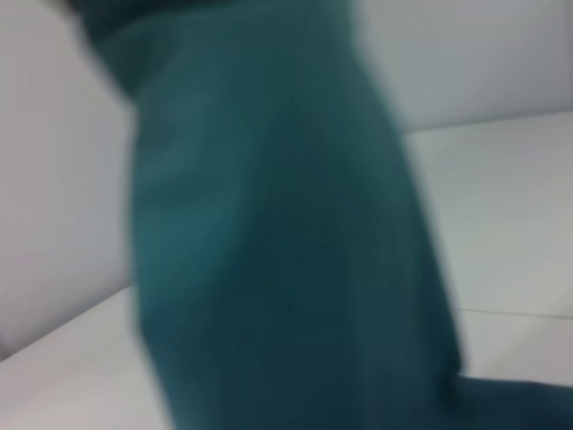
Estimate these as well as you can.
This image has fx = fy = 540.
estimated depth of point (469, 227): 56.2 centimeters
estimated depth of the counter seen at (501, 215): 56.7 centimeters
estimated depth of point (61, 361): 55.6 centimeters
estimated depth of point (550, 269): 43.8 centimeters
